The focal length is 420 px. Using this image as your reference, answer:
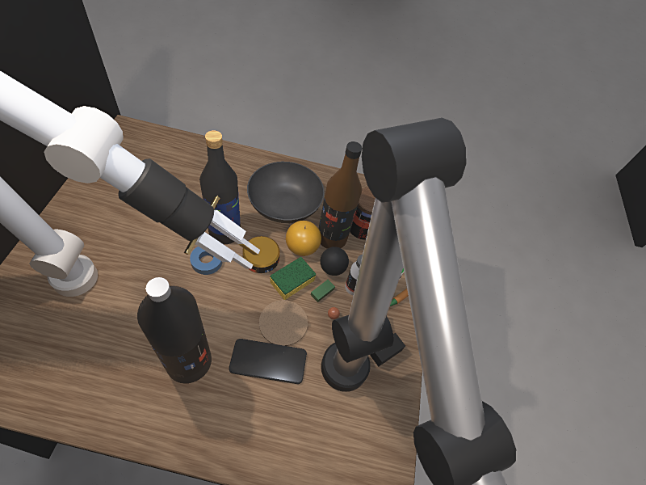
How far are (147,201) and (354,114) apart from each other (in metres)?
1.95

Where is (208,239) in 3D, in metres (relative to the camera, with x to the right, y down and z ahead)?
(-0.180, -0.004, 0.664)

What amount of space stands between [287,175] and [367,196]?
246mm

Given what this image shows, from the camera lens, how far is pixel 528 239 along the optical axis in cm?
200.6

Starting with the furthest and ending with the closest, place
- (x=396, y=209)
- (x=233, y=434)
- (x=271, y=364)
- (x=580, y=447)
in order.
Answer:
1. (x=580, y=447)
2. (x=271, y=364)
3. (x=233, y=434)
4. (x=396, y=209)

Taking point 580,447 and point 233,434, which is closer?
point 233,434

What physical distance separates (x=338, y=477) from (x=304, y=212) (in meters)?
0.59

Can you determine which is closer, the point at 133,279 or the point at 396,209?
the point at 396,209

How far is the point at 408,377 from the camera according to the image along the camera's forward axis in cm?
87.1

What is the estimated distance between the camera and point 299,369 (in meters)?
0.84

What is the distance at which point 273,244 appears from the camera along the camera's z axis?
0.97 meters

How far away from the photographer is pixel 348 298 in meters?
0.96

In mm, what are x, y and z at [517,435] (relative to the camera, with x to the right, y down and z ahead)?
(687, 681, 1488)

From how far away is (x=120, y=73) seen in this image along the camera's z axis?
2321mm

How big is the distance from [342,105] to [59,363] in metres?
1.99

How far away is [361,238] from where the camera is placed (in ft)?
3.42

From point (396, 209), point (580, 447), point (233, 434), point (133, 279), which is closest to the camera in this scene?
point (396, 209)

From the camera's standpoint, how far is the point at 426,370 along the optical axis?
446mm

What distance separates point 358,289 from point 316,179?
0.54 metres

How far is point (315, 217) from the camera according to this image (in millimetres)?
1077

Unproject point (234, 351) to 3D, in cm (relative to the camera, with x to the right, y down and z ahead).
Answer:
(-17.9, 21.9, 84.9)

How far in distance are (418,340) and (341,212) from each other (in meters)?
0.49

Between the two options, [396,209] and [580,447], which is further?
[580,447]
